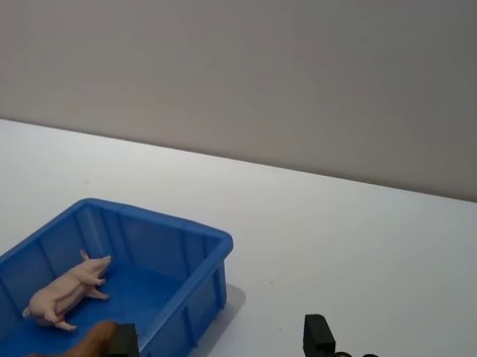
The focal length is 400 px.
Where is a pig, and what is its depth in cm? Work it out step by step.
Position in the image: (56, 298)
Edge pixels: (40, 324), (111, 259)
Span in the image = √((111 − 40)² + (324 − 259)²) = 96 px
Actual span ≈ 8.9 cm
Distance from the camera = focal length × actual span ÷ span in the image = 400 × 8.9 ÷ 96 = 37.1 cm
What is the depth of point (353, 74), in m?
0.451
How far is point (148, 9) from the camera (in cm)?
54.0
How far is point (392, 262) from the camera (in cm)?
38.9
